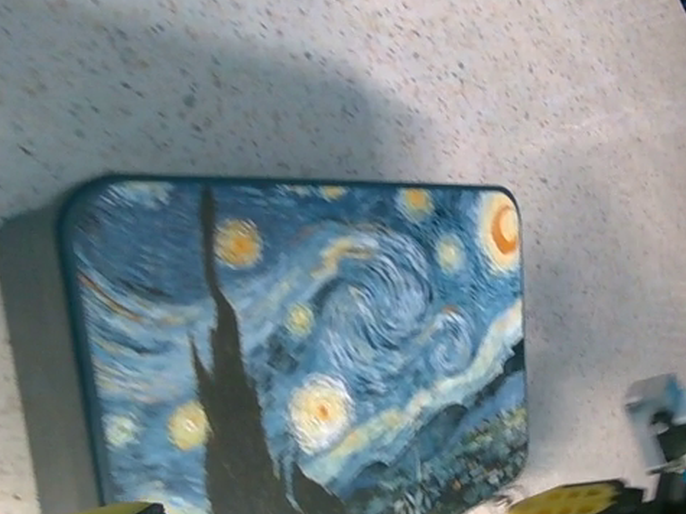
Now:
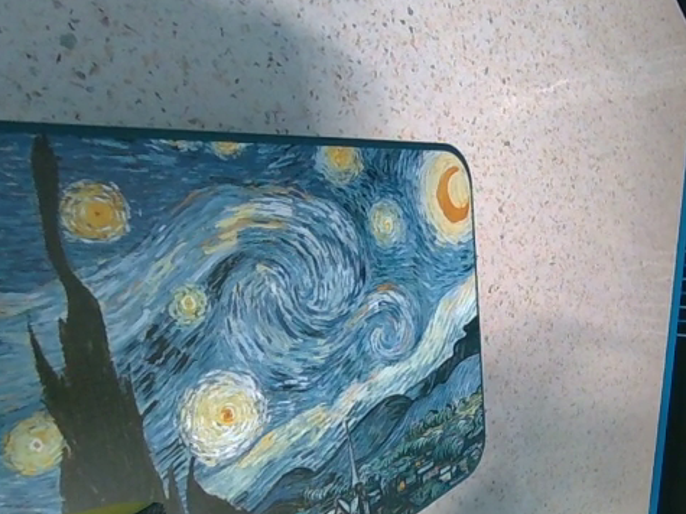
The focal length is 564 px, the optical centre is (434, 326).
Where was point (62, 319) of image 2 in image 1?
[213, 328]
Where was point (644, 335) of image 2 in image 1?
[672, 363]
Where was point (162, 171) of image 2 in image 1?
[285, 211]
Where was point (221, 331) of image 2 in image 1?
[321, 341]
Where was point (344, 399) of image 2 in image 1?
[412, 404]
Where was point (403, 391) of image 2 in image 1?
[460, 401]
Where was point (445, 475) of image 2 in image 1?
[493, 478]
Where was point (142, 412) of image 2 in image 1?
[261, 404]
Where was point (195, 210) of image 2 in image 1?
[307, 242]
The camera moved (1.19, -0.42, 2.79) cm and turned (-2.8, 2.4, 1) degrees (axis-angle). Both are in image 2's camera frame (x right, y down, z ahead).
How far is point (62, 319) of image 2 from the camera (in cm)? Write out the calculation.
In image 1: (213, 328)
Lens distortion: small
With the camera's turn undone = (213, 328) rotated by (2.8, -2.4, -1) degrees = (185, 304)
Disparity in x = 185 - 62 = 123 px
Pixels from centre = 185 - 434 = -249 px
Depth = (focal length · move right - pixels from centre · move ahead) / disparity = (564 · 1.19 - (-249) · 2.79) / 123 = (671.16 - (-694.71)) / 123 = 1365.87 / 123 = 11.1 cm
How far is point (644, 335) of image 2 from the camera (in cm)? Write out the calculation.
In image 1: (672, 363)
Lens distortion: small
With the camera's turn undone = (672, 363) rotated by (2.8, -2.4, -1) degrees = (645, 331)
Disparity in y = 331 - 335 = -4 px, too small to triangulate
Depth ≈ 60.9 cm
